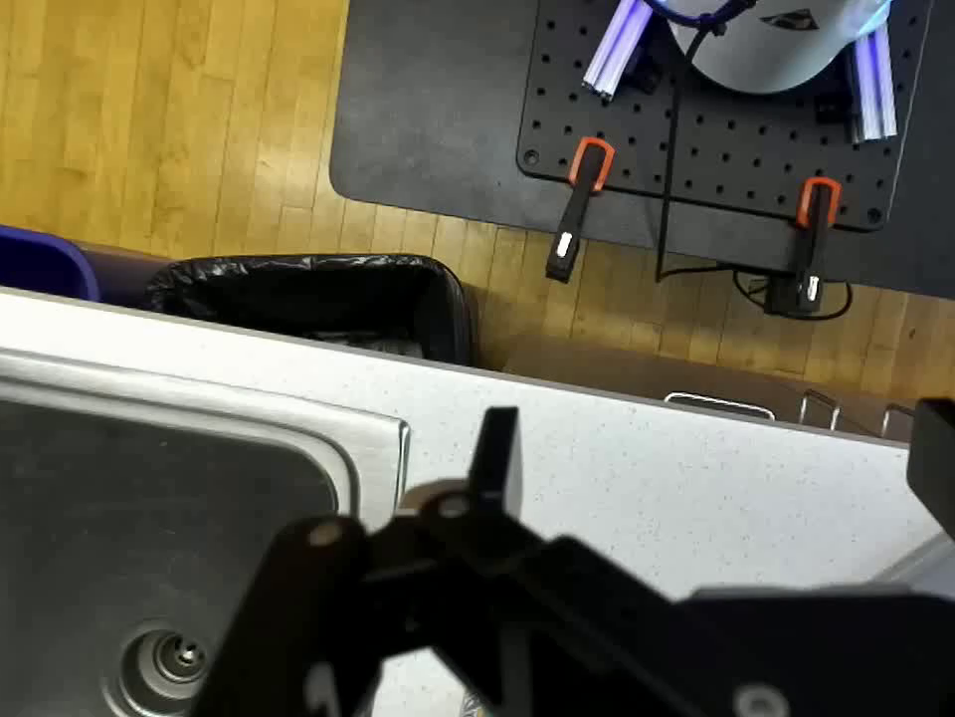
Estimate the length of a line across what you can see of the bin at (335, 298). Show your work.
True size ≈ 35.8 cm
Edges: (170, 263), (469, 315)
Size in pixels = √((469 − 170)² + (315 − 263)²) = 303 px
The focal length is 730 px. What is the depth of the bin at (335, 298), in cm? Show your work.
Depth = focal length × true size / size in pixels = 730 × 35.8 / 303 = 86.3 cm
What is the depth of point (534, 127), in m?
0.578
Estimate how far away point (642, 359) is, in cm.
133.3
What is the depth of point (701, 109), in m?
0.570
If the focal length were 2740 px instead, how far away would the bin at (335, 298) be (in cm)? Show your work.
Depth = focal length × true size / size in pixels = 2740 × 35.8 / 303 = 323.7 cm
